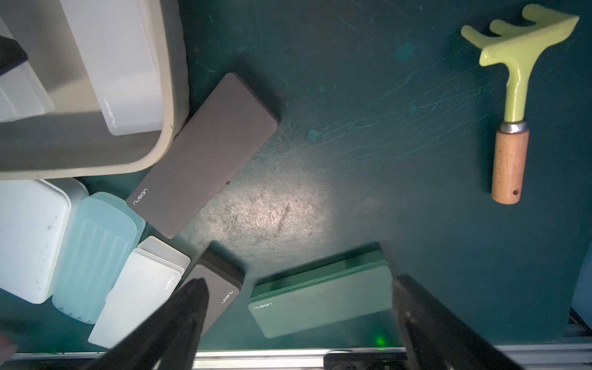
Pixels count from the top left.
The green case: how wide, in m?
Approx. 0.08 meters
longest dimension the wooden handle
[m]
Approx. 0.08 meters
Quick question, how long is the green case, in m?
Approx. 0.20 meters
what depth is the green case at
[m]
Approx. 0.28 meters
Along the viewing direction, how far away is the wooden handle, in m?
Approx. 0.21 meters
